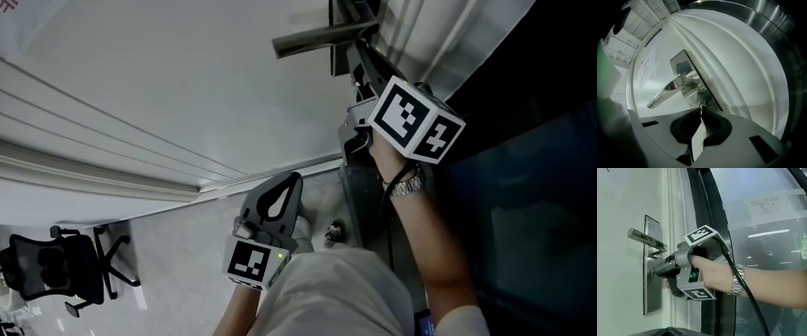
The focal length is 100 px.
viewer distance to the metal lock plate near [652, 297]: 10.3 inches
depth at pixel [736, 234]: 29.0 inches
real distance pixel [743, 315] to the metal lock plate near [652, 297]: 23.0 inches
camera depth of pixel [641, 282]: 9.7 inches
